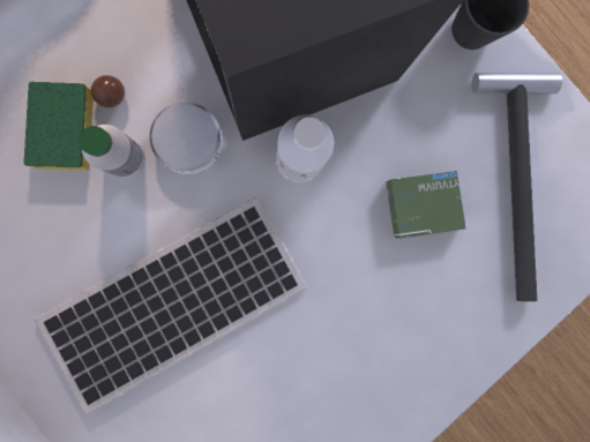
Is the separation between the point at <477, 5> and the camera under 0.34m? Reply YES or NO.

NO

Estimate the distance between the camera and the sponge near <57, 125>. (Unit: meters) Tell me briefly.

Roughly 0.625m from the viewpoint.

what is distance of the cup near <490, 10> to the camera
(Unit: meters) Answer in a sentence.

It's roughly 0.673m from the lens.

What's the range from the camera to the can near <186, 137> in meters? Tell me briefly.

Roughly 0.630m from the viewpoint.

Could you work out the distance between the cup near <490, 10> and the sponge near <57, 125> in meters? Tell me briefly.

Approximately 0.562m.

How far back from the lens is the hammer near <520, 164> in meters? Tell me briefly.

Looks like 0.661m.

What's the distance from my viewpoint to the point at <98, 331> in meters? Answer in a sentence.

I'd say 0.634m.

